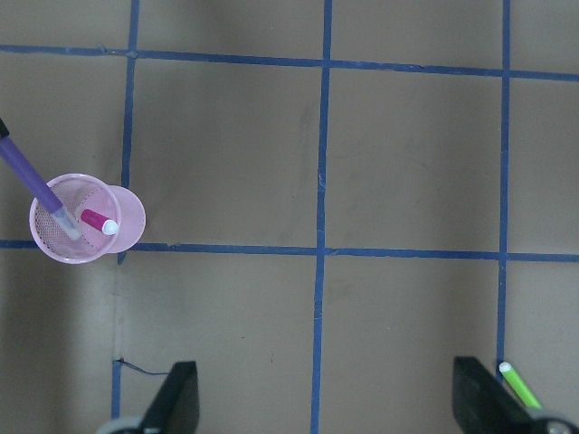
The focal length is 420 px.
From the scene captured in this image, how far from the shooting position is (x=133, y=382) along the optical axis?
20.42 inches

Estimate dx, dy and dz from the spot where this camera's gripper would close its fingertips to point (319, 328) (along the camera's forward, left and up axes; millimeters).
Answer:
(373, -24, -84)

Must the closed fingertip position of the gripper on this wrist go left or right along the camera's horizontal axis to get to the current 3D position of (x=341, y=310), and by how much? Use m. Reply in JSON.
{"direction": "right", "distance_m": 0.052}

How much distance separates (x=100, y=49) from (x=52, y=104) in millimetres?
91

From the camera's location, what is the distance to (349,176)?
537 mm

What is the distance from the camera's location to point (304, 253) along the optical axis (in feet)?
1.748

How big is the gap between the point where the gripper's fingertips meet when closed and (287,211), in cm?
37.8

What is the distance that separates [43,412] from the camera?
512mm

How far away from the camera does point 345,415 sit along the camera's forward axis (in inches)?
20.99

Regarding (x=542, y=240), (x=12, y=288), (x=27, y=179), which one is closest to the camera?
(x=27, y=179)

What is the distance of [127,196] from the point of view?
18.88 inches

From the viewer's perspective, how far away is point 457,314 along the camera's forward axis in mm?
543

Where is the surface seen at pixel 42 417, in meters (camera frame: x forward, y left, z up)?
(0.512, 0.304, -0.246)

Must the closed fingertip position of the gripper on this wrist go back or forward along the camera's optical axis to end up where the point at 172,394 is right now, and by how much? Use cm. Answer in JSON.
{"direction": "back", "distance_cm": 3.8}

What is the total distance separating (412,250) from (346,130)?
0.177 meters

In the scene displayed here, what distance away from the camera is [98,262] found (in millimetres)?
518

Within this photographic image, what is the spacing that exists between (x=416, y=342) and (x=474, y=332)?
7.7 cm

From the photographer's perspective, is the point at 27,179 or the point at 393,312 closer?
the point at 27,179

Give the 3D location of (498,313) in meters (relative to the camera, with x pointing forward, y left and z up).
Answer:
(0.546, -0.268, -0.125)

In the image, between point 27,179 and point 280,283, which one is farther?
point 280,283

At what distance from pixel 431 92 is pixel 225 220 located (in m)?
0.312

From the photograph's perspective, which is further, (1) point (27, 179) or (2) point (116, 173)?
(2) point (116, 173)

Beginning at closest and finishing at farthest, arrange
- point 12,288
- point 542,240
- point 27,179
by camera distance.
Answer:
point 27,179 < point 12,288 < point 542,240

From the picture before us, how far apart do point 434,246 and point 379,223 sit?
0.255ft

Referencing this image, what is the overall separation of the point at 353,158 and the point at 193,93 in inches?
8.57

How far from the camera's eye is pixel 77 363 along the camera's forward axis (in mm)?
515

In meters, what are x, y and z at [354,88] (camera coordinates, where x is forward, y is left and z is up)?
(0.539, -0.080, 0.165)
